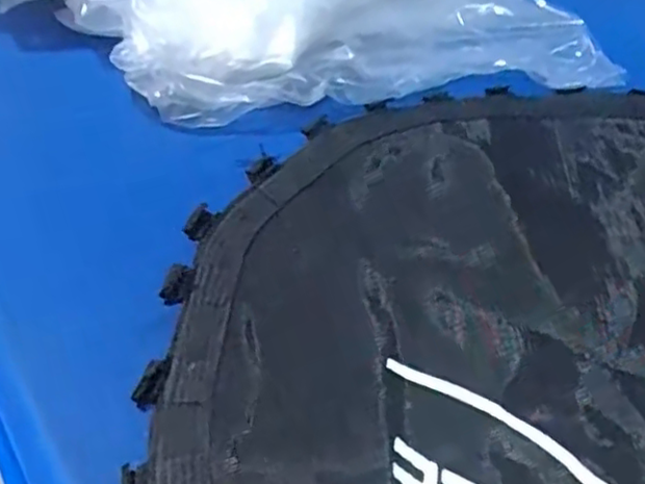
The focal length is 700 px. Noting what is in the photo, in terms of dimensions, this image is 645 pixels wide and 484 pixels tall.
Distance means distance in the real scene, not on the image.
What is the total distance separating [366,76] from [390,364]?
13.35 inches

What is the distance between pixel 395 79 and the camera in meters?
0.759

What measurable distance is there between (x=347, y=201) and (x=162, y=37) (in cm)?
23.3

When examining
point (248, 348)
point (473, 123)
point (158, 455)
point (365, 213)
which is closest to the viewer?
point (158, 455)

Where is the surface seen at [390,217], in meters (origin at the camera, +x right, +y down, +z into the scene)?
(0.061, -0.023, 0.629)

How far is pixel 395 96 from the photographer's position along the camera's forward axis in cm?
75.3

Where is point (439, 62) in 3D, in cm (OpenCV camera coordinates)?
(13.4, -20.6, 78.9)

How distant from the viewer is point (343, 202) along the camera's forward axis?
2.094ft

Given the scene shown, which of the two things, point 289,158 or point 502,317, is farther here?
point 289,158

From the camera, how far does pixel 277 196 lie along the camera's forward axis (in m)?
0.643

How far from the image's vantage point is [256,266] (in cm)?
58.4

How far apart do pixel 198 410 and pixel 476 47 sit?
532mm

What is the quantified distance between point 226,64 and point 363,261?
26.2cm

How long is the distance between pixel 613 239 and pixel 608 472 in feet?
0.743

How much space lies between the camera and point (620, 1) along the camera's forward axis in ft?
3.135

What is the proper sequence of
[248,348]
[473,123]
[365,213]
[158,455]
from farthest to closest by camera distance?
[473,123], [365,213], [248,348], [158,455]

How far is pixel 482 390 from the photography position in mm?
526

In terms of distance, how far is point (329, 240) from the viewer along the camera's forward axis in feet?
1.988

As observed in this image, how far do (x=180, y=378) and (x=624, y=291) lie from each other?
1.197 ft

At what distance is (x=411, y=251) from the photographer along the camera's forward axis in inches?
24.00

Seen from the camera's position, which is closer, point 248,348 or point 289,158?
point 248,348

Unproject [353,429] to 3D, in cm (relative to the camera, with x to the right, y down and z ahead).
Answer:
(2.1, 12.5, 49.6)

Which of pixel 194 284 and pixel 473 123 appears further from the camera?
pixel 473 123
